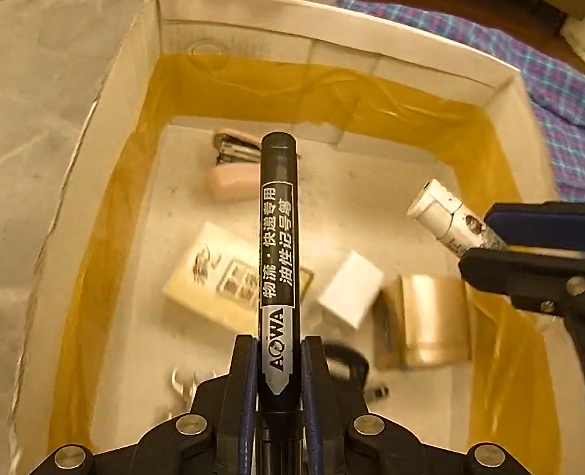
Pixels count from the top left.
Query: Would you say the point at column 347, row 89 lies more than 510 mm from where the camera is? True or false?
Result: false
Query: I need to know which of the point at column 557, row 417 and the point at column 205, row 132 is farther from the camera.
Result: the point at column 205, row 132
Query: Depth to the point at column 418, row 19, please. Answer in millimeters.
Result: 359 mm
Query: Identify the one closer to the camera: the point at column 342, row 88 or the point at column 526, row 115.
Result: the point at column 526, row 115
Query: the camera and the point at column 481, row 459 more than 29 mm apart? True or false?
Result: true
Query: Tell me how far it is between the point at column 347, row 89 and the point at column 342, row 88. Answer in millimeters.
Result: 3 mm
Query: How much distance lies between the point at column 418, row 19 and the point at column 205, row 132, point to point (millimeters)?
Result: 266 mm
